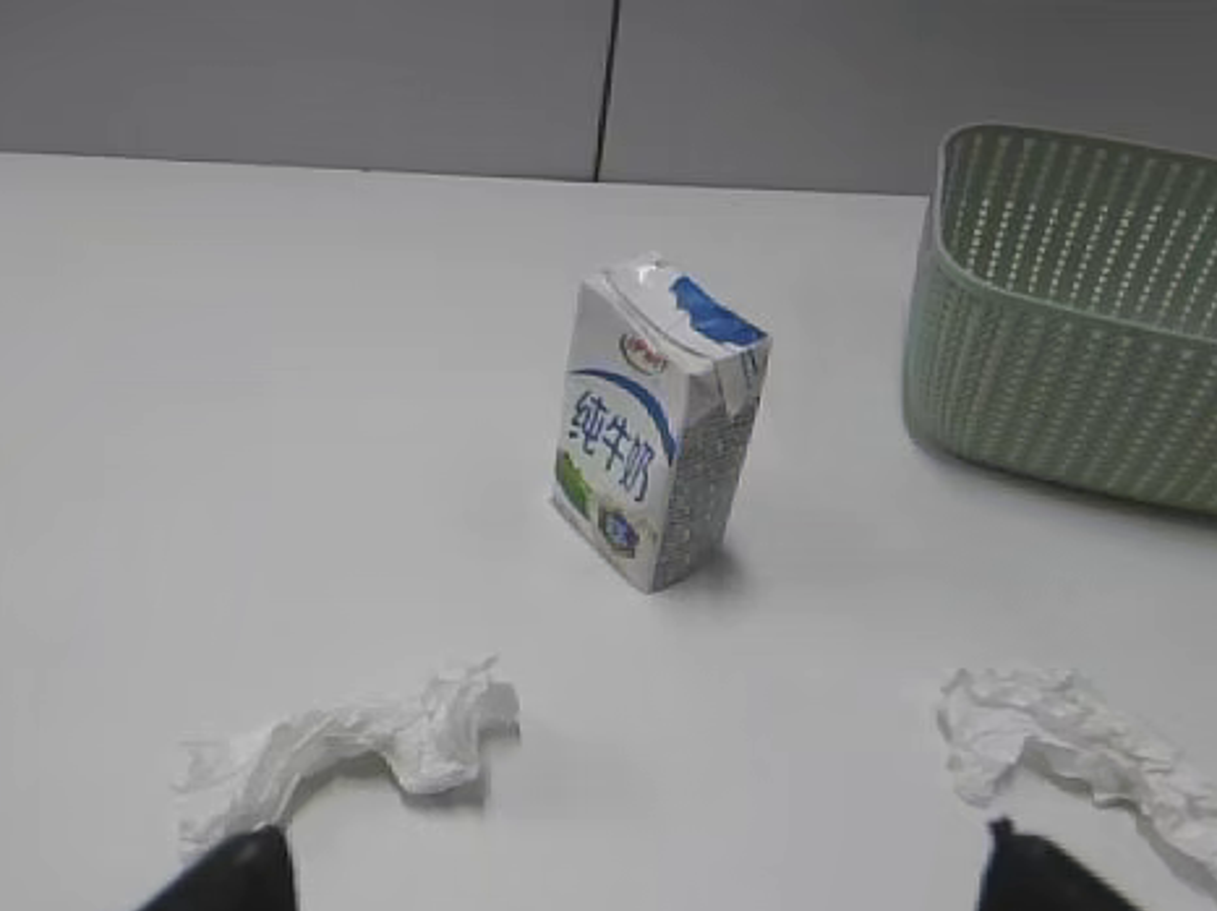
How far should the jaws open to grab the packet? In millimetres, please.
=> 71 mm.
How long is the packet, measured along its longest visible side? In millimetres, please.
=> 113 mm.
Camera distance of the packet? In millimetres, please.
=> 427 mm.
